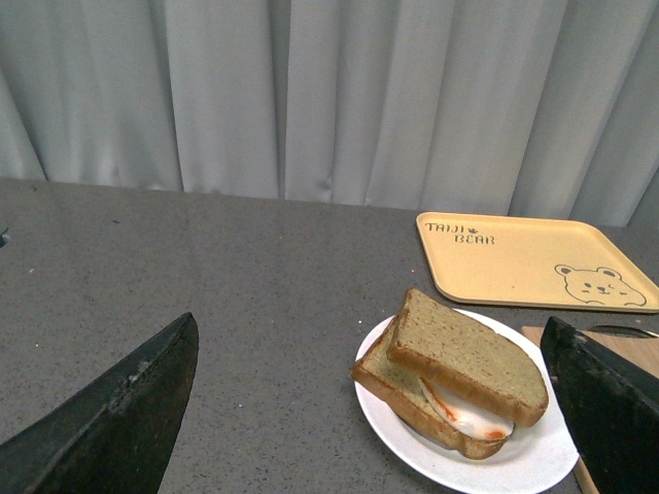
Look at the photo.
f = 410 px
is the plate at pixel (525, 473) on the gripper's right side yes
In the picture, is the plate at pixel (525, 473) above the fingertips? no
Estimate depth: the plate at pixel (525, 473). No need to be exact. approximately 32 cm
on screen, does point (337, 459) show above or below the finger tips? below
